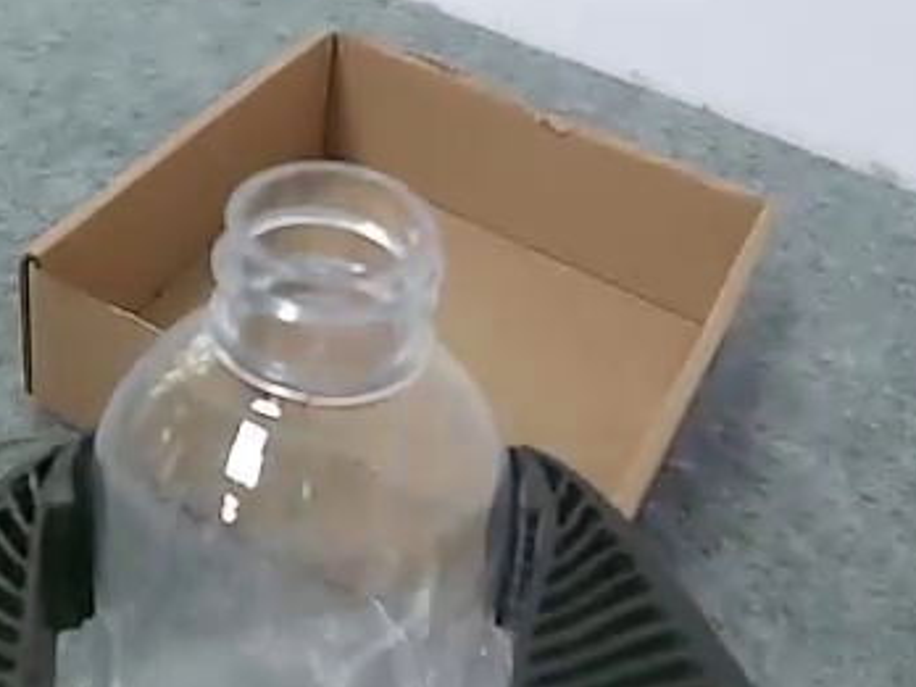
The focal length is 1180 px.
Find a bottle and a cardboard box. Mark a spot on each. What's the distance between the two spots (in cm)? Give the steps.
Bottle: at (301, 456), depth ≈ 11.4 cm
Cardboard box: at (601, 261), depth ≈ 39.4 cm
Gap across the image ≈ 9.9 cm
Depth gap = 39.4 - 11.4 = 28.0 cm
Straight-line distance = sqrt(gap across the image^2 + depth gap^2) = sqrt(9.9^2 + 28.0^2) = 29.7 cm
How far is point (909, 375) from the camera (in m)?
0.383
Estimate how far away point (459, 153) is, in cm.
40.2
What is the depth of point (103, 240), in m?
0.318
